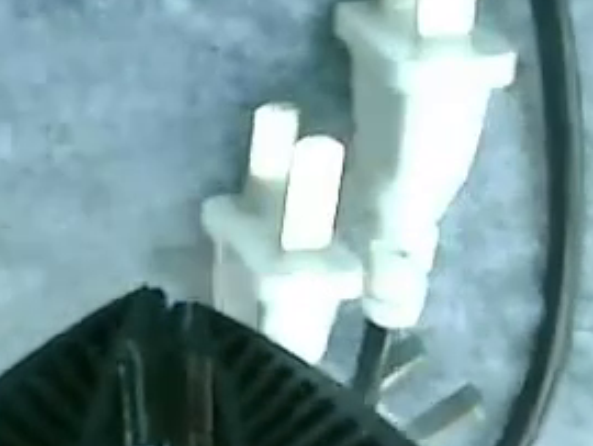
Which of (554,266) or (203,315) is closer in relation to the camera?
(203,315)

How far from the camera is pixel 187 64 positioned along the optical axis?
0.13m

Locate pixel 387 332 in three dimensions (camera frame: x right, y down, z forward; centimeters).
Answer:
(1.4, 1.7, 15.4)

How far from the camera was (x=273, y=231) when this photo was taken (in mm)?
138

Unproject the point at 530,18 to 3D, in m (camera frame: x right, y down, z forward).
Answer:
(0.030, -0.026, 0.127)

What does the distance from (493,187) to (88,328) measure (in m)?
0.06

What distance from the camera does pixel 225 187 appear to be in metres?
0.14

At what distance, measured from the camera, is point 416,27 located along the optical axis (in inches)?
4.80

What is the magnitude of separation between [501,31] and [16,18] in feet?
0.21

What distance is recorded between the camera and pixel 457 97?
122 mm

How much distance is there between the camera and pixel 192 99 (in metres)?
0.13

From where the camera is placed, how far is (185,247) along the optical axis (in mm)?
147

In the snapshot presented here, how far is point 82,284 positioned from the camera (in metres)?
0.15

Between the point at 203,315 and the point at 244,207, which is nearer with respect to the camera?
the point at 203,315

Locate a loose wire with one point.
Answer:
(556, 102)

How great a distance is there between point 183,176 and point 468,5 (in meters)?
0.05

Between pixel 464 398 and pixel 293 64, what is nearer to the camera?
pixel 293 64
